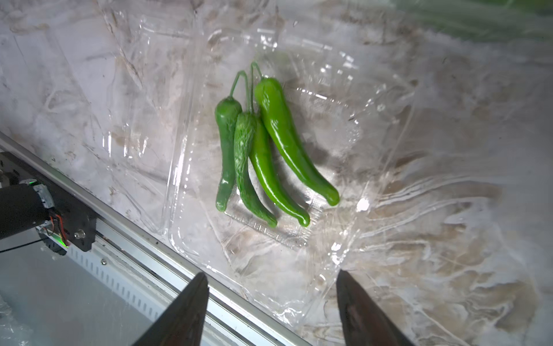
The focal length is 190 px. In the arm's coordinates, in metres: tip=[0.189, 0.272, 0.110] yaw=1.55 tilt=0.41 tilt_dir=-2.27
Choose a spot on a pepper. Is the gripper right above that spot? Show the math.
Pepper: pixel (229, 108)
Where the gripper would land: (303, 215)
Gap right in the image: about -0.052 m
Gap up in the image: about 0.081 m
Image right, in the arm's axes = (cos(yaw), sin(yaw)) = (cos(1.55), sin(1.55)) = (0.021, 1.000)
Image up, in the arm's axes = (-sin(yaw), cos(yaw)) = (-1.000, 0.021)
Move = gap right * image right + gap up * image up = -0.052 * (0.021, 1.000) + 0.081 * (-1.000, 0.021) = (-0.082, -0.050) m
Target = tip + move = (0.189, 0.272) + (-0.082, -0.050) = (0.107, 0.222) m
Length of the move = sqrt((-0.082)^2 + (-0.050)^2) = 0.096 m
Lined up (within 0.02 m)? 0.096 >= 0.02, so no
